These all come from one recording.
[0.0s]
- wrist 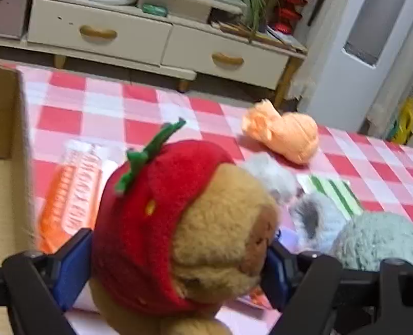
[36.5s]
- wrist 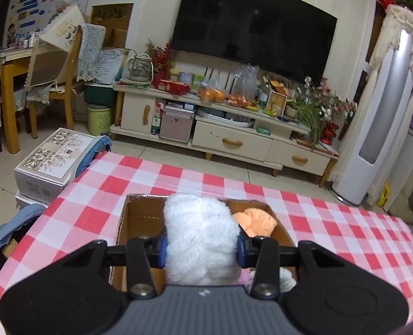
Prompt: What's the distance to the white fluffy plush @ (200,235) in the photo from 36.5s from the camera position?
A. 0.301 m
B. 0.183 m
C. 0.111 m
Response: C

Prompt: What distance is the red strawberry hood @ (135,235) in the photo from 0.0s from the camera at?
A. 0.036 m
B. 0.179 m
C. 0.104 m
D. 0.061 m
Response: C

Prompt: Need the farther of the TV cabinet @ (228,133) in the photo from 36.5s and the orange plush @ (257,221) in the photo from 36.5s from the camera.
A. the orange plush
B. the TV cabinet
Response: B

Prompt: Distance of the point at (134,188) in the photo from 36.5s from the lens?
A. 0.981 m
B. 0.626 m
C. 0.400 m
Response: C

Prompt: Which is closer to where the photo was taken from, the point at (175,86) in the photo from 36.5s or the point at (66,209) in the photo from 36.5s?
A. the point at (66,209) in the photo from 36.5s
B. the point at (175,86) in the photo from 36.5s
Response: A

